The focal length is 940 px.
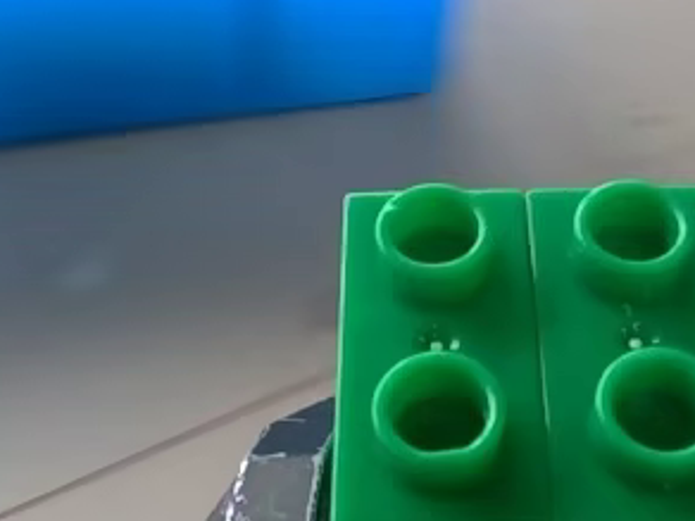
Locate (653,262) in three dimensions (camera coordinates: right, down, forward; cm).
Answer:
(2.4, 0.0, 7.4)

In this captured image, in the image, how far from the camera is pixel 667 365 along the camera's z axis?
7.0 cm

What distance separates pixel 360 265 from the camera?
79 millimetres

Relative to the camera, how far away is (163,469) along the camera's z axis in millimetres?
154

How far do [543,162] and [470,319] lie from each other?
149 mm

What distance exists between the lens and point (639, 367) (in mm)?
70

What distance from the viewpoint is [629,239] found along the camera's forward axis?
8.0 centimetres

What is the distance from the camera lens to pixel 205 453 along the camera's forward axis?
0.512 ft

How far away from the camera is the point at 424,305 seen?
7.6cm

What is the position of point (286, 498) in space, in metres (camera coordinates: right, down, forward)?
(-0.005, 0.018, 0.071)

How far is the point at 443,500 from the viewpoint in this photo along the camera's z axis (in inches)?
2.68

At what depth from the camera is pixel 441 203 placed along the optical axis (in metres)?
0.078

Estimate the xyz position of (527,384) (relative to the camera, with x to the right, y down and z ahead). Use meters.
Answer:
(0.014, 0.010, 0.073)

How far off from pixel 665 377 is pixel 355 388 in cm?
2.4
